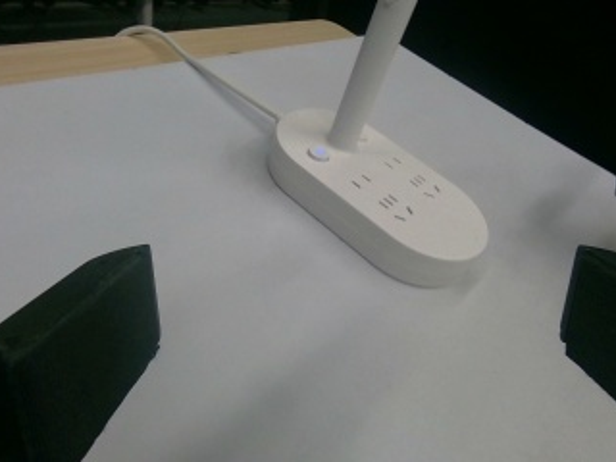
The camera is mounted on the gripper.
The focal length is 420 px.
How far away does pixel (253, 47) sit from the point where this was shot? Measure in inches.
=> About 20.6 inches
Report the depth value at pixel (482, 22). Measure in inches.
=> About 26.2 inches
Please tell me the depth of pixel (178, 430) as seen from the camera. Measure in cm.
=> About 18.4 centimeters
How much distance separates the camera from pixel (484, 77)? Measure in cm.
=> About 69.2 centimeters
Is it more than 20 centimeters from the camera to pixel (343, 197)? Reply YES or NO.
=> YES
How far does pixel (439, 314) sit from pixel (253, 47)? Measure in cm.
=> About 41.1 centimeters
